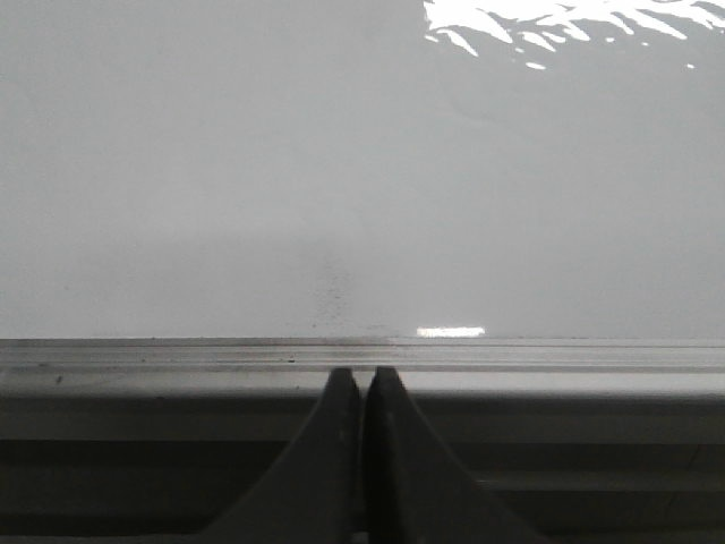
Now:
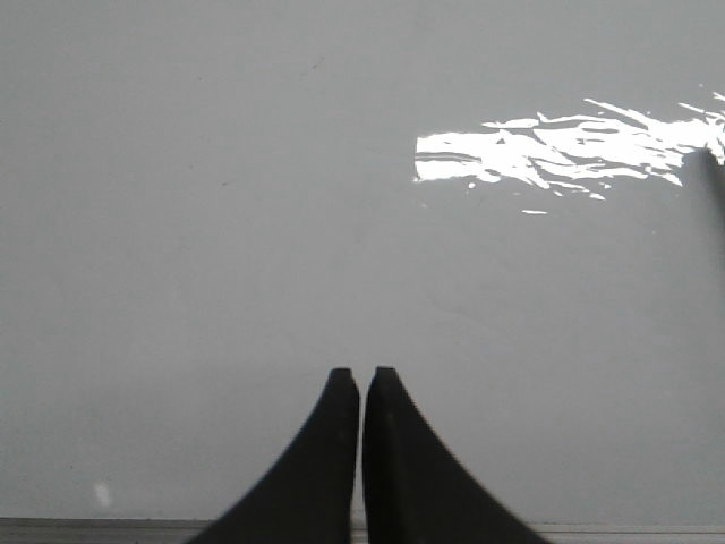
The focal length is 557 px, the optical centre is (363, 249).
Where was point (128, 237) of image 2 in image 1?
[100, 37]
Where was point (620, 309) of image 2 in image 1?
[675, 109]
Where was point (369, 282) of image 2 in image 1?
[383, 86]
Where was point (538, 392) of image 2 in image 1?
[573, 204]
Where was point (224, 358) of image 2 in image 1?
[222, 174]
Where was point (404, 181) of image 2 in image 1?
out of view
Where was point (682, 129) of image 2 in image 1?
out of view
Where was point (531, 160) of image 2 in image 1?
out of view
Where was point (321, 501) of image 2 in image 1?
on the gripper
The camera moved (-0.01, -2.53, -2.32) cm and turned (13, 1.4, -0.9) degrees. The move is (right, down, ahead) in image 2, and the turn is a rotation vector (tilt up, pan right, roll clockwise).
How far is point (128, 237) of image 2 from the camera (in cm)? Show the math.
Match in image 1: (100, 37)
Lens distortion: small
With the camera's turn undone = (100, 37) rotated by (-13, -1.4, 0.9) degrees = (101, 167)
Parallax in y = 167 - 237 = -70 px
Pixels from centre = 167 - 249 = -82 px
Depth = (focal length * move down - pixels from centre * move ahead) / parallax = (557 * (-2.53) - (-82) * (-2.32)) / (-70) = (-1409.21 - 190.24) / (-70) = -1599.45 / (-70) = 22.8 cm
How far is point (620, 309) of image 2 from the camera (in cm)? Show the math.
Match in image 1: (675, 109)
Lens distortion: small
With the camera's turn undone = (675, 109) rotated by (-13, -1.4, 0.9) degrees = (650, 244)
Parallax in y = 244 - 309 = -65 px
Pixels from centre = 244 - 249 = -5 px
Depth = (focal length * move down - pixels from centre * move ahead) / parallax = (557 * (-2.53) - (-5) * (-2.32)) / (-65) = (-1409.21 - 11.6) / (-65) = -1420.81 / (-65) = 21.9 cm
